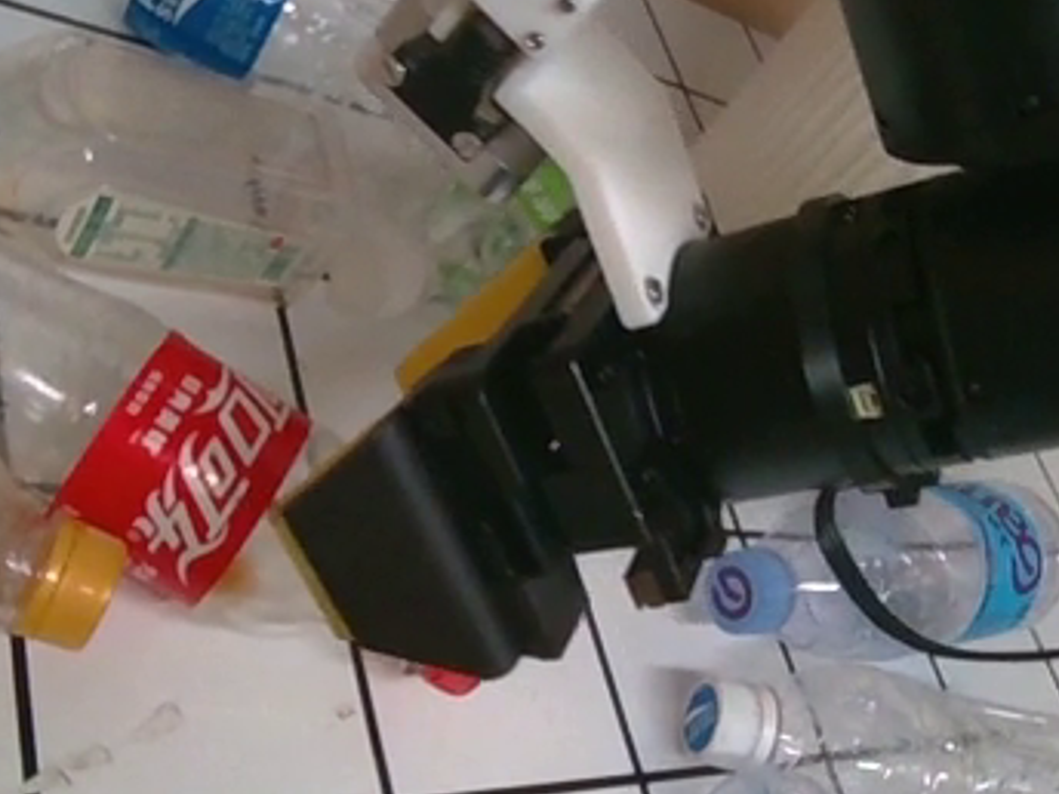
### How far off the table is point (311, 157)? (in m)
0.035 meters

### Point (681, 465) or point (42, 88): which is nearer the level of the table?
Point (42, 88)

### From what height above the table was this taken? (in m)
0.304 meters

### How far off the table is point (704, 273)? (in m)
0.188 meters

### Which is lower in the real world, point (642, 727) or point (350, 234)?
Point (642, 727)

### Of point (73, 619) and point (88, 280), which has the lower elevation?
Point (88, 280)

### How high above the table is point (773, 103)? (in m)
0.094 meters

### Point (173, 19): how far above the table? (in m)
0.029 meters

